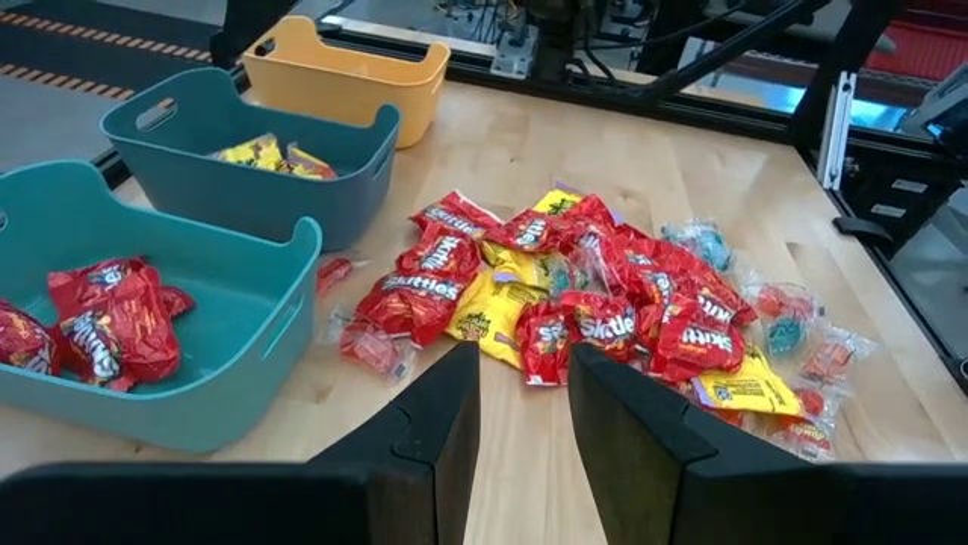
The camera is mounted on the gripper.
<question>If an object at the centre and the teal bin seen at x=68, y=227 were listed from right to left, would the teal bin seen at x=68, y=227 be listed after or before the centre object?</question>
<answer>after</answer>
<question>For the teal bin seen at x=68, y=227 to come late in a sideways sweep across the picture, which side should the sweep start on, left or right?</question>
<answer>right</answer>
